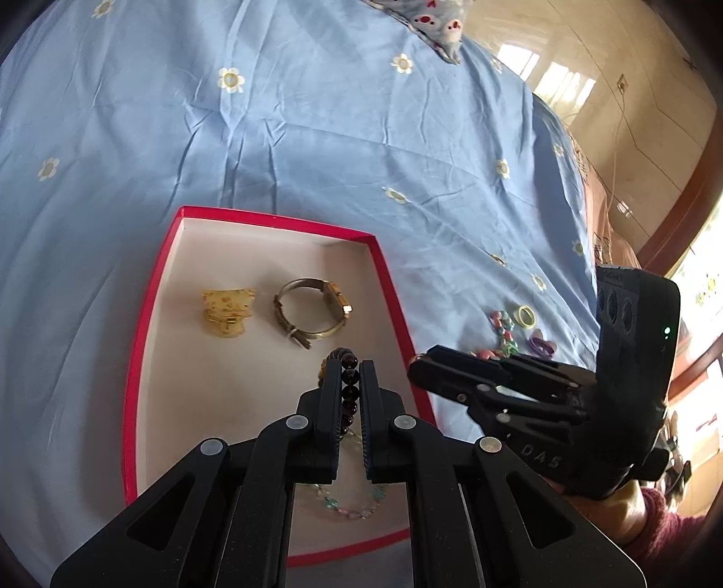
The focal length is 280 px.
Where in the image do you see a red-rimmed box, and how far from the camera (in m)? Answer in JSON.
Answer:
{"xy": [154, 290], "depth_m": 0.173}

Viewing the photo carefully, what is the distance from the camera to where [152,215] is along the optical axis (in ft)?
0.819

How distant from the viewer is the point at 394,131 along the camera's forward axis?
44.2cm

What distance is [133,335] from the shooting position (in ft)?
0.522

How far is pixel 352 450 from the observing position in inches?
7.08

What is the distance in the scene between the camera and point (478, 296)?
13.68 inches

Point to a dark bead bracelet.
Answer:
(348,385)

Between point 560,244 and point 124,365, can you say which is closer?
point 124,365

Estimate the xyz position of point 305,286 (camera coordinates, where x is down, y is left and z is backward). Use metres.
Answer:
(-0.011, 0.040, -0.254)

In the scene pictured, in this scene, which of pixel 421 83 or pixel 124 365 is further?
pixel 421 83

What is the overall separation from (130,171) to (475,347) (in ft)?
1.648

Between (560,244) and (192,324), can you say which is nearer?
(192,324)

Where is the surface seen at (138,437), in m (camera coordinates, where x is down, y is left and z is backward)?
(0.087, 0.131, -0.121)

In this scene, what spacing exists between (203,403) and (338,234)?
21.4cm

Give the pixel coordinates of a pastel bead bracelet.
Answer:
(348, 502)

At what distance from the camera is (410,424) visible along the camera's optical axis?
0.243ft

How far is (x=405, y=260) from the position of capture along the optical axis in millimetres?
334

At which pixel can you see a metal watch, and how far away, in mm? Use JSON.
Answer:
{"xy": [312, 312], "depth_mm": 243}

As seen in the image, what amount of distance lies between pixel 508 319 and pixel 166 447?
39.9cm

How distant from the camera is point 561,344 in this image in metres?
0.358

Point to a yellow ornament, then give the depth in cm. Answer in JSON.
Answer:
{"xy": [226, 310], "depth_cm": 19.2}

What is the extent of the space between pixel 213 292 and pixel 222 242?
81 millimetres
